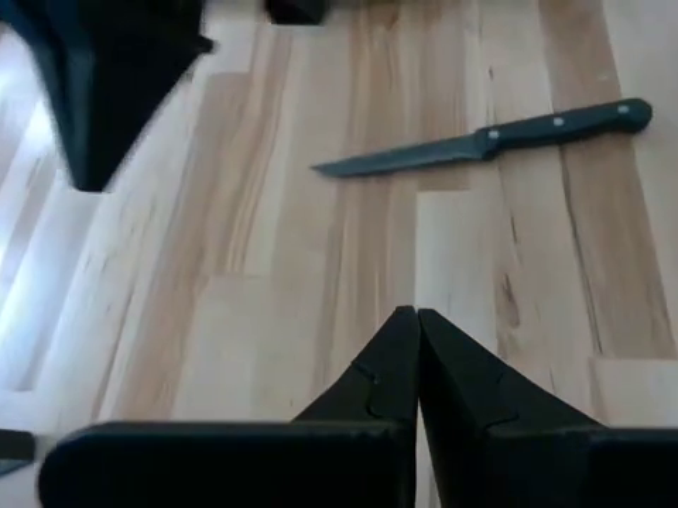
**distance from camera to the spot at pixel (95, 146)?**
About 0.190 m

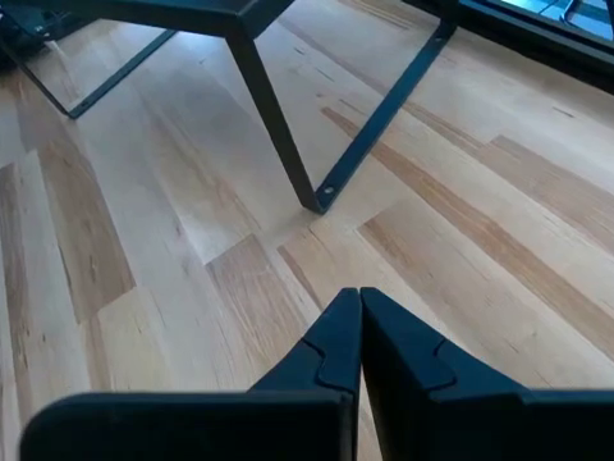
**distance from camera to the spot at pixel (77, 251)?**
About 0.314 m

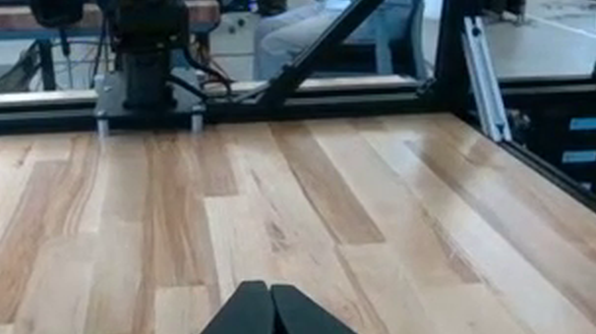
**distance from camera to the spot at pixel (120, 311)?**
About 0.398 m

